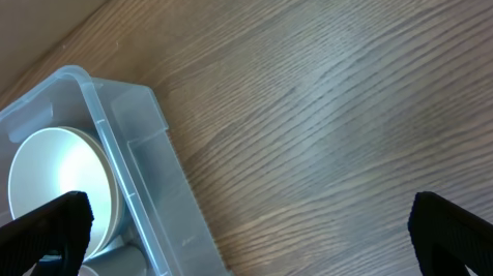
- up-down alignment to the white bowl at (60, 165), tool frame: down: 8.1 inches
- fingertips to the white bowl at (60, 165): 17.0 inches
